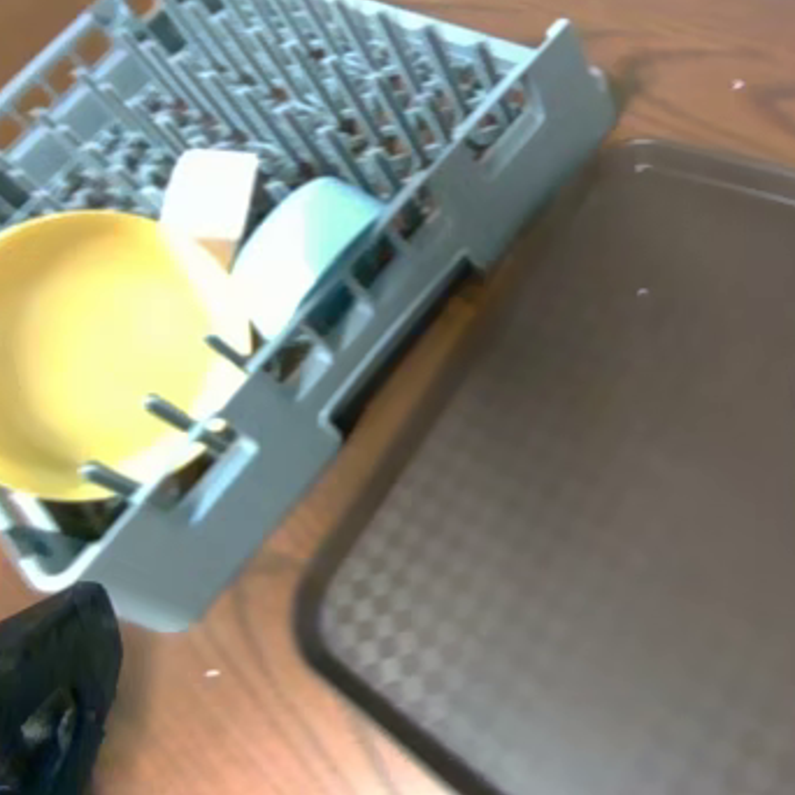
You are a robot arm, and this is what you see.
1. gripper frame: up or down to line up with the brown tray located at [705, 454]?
Down.
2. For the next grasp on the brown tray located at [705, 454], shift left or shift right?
Right.
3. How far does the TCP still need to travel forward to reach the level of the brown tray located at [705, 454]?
29 cm.
